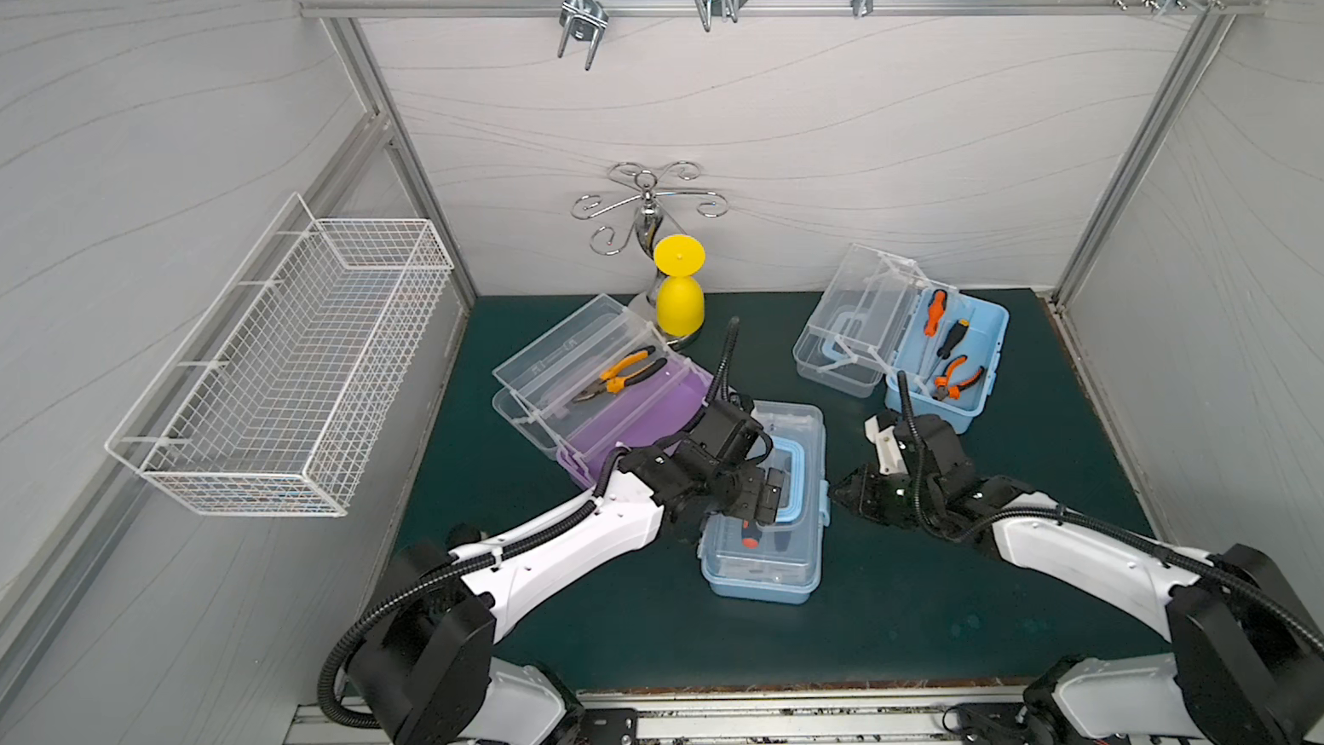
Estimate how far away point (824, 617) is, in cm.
85.5
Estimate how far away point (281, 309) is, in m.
0.715
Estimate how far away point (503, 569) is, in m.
0.458
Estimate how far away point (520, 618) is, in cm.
46.7
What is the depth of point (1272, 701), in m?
0.429
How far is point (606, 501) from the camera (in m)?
0.546
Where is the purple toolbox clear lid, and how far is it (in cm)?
(588, 368), 98.8 cm
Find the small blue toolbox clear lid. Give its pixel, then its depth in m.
(856, 337), 1.039 m
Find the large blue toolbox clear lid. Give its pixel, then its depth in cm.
(741, 559), 80.5 cm
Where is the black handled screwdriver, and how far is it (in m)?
(956, 334), 1.160 m
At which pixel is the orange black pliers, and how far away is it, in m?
(626, 372), 1.007 m
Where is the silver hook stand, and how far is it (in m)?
(640, 215), 0.968 m
